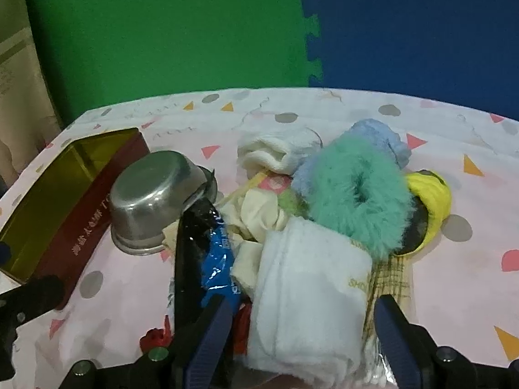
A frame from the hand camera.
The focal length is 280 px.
Compared with the white cloth at (310, 302), is the pale blue cloth at (373, 130) down or up in the picture? Up
Image-space vertical direction needed to move the pale blue cloth at (373, 130) onto the fluffy green scrunchie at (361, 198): up or down? Down
The white cloth at (310, 302) wider than 10 cm? No
Which direction must the fluffy green scrunchie be moved, horizontally, to be centred in the photograph? Left
Measured from the camera, is the pale blue cloth at (373, 130) closer or farther than the white cloth at (310, 302)? Farther
